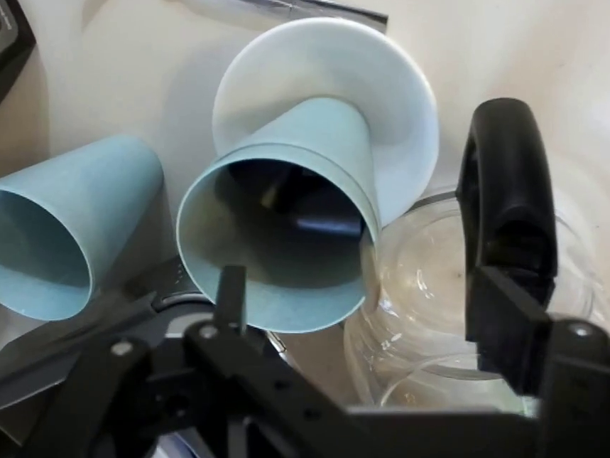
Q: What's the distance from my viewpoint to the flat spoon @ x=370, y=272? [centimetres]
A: 22.4
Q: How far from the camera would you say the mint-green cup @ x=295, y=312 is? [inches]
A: 9.8
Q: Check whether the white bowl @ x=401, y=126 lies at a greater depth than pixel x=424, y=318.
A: No.
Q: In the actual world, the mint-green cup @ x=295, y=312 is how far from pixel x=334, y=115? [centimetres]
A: 10.8
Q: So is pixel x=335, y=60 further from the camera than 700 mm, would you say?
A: No.
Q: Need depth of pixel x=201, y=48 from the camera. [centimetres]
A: 33.6
